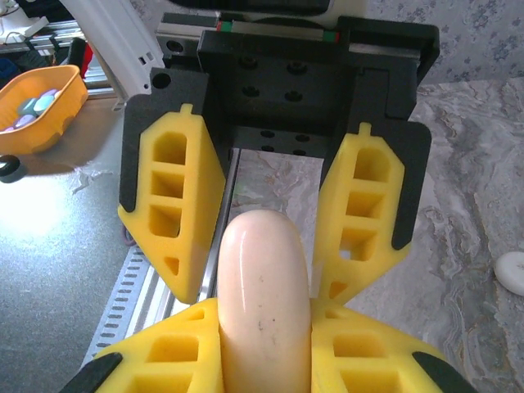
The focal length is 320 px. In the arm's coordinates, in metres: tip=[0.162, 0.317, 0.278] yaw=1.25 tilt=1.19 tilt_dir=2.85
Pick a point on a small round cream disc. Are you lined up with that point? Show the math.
Small round cream disc: pixel (510, 264)
Going straight down, the gripper lands at: (266, 317)
Error right in the picture ≈ 0.243 m
Error up in the picture ≈ 0.137 m
Picture right, in the arm's axes = (cos(yaw), sin(yaw)) = (cos(1.25), sin(1.25)) = (0.315, 0.949)
Picture up, in the arm's axes = (-sin(yaw), cos(yaw)) = (-0.949, 0.315)
Move = error right × picture right + error up × picture up = 0.243 × (0.315, 0.949) + 0.137 × (-0.949, 0.315) = (-0.053, 0.274) m
Target = tip + move = (0.162, 0.317) + (-0.053, 0.274) = (0.109, 0.591) m
Distance to move = √((-0.053)² + 0.274²) = 0.279 m
Lined up (within 0.02 m)? 0.279 ≥ 0.02, so no
